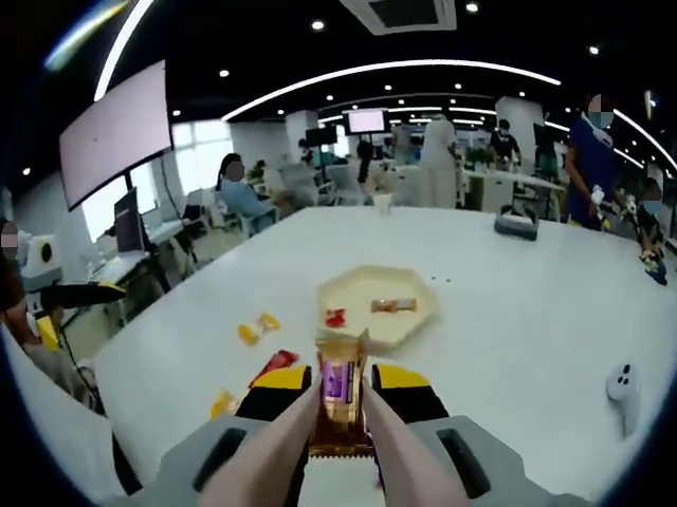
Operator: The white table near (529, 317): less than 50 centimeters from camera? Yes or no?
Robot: Yes.
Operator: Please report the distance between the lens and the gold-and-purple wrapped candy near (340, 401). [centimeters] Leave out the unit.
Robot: 8.8
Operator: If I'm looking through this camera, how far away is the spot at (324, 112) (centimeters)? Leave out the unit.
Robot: 525.3
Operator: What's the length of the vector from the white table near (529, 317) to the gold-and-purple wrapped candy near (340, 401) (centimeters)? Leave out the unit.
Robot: 39.6
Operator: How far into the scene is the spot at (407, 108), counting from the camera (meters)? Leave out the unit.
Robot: 4.970
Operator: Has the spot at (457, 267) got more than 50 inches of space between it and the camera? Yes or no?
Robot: No.
